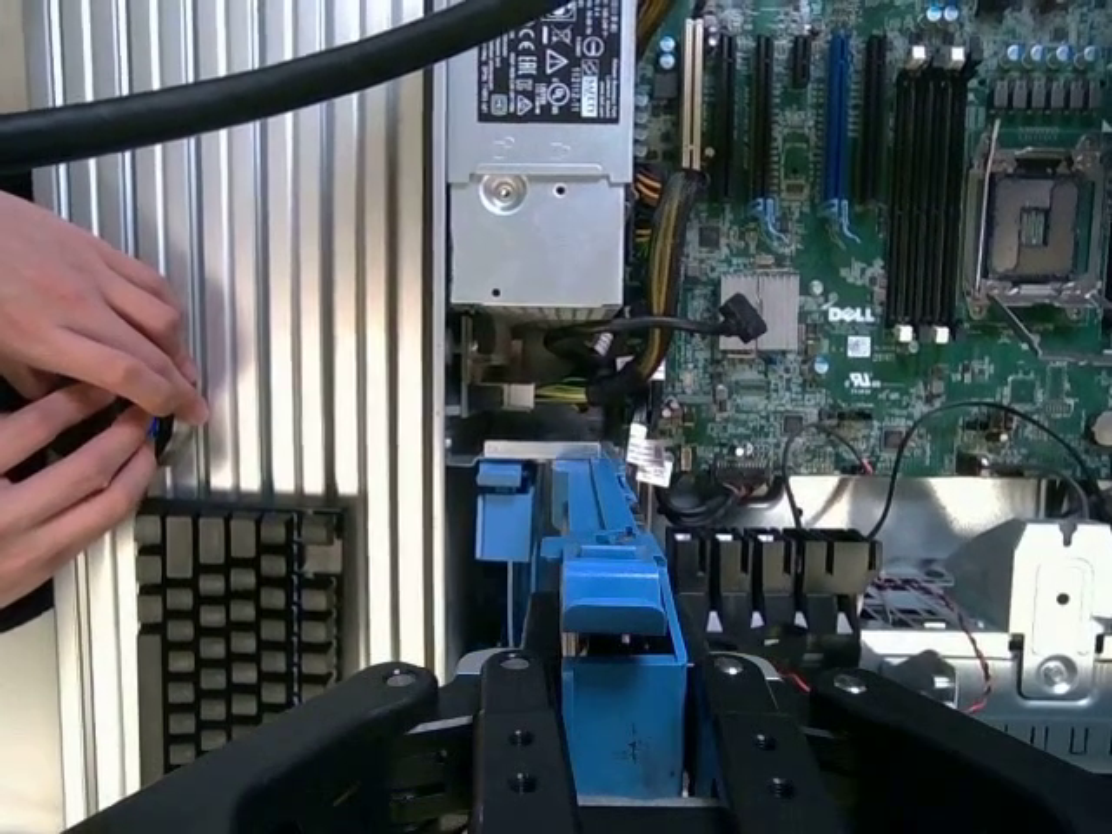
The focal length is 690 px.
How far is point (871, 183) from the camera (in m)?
0.382
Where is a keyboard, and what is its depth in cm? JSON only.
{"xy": [233, 624], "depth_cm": 40.7}
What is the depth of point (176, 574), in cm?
40.2
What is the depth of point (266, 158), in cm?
41.1
